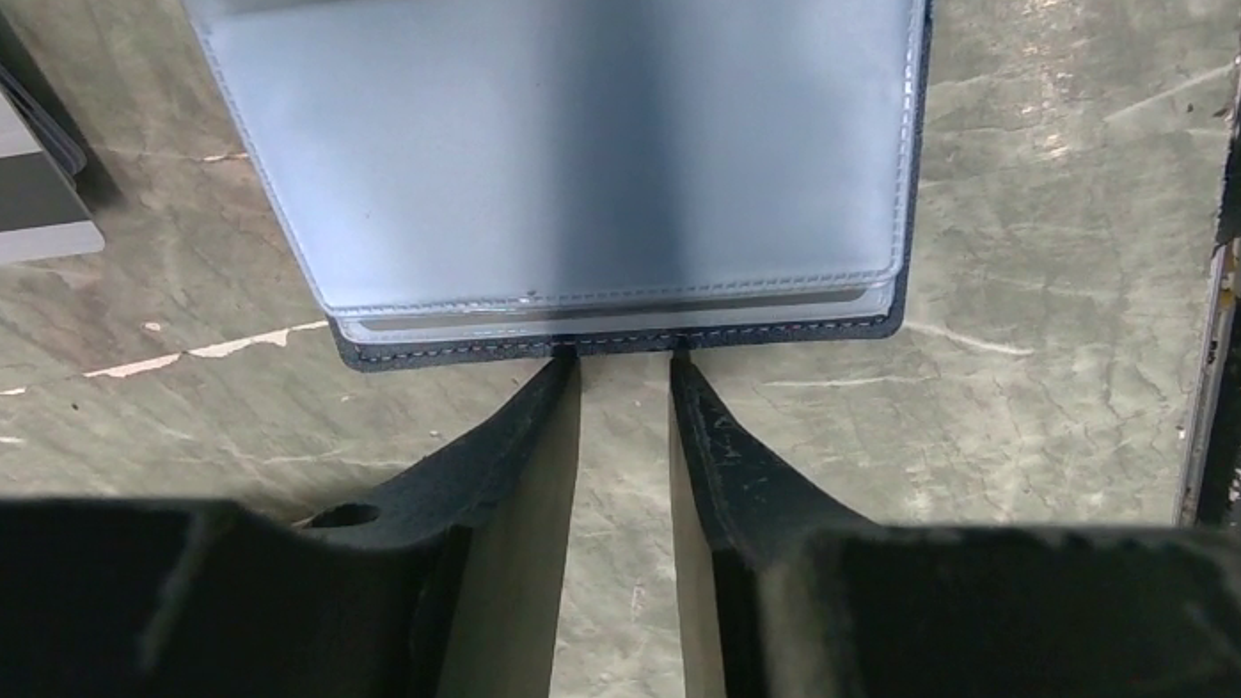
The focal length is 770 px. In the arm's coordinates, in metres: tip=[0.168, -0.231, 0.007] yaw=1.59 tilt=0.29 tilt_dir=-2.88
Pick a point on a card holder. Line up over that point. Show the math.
Card holder: at (581, 139)
Where the gripper would land: (624, 368)
Gap right in the picture ≈ -0.003 m
Gap up in the picture ≈ 0.056 m
Picture right, in the arm's axes = (cos(yaw), sin(yaw)) = (cos(1.59), sin(1.59)) = (-0.019, 1.000)
Picture up, in the arm's axes = (-sin(yaw), cos(yaw)) = (-1.000, -0.019)
Move = gap right * picture right + gap up * picture up = -0.003 * (-0.019, 1.000) + 0.056 * (-1.000, -0.019) = (-0.056, -0.004) m
New position = tip + move = (0.168, -0.231) + (-0.056, -0.004) = (0.112, -0.235) m
Distance to move = sqrt((-0.056)^2 + (-0.004)^2) = 0.056 m
Lined up before the move (within 0.02 m)? 0.056 >= 0.02, so no
